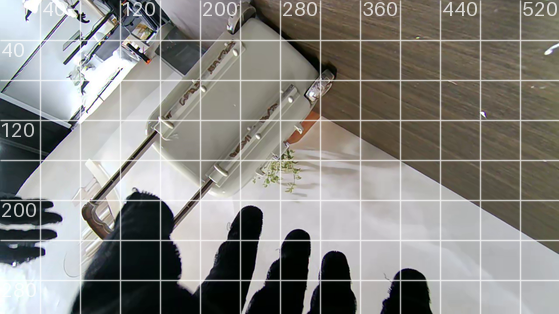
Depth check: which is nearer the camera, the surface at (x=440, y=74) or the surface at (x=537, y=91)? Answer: The surface at (x=537, y=91).
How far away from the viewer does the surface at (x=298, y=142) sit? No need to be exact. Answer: Approx. 0.53 m.
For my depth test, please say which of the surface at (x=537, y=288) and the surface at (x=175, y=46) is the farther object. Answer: The surface at (x=175, y=46).
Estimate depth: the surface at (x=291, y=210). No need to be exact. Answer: Approx. 0.48 m.
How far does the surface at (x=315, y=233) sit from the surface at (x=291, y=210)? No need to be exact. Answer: Approx. 0.07 m.
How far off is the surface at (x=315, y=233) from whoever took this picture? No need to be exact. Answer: Approx. 0.44 m.
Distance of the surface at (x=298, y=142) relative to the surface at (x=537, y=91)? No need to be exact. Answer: Approx. 0.38 m.
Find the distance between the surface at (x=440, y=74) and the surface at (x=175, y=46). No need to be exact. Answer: Approx. 0.95 m.
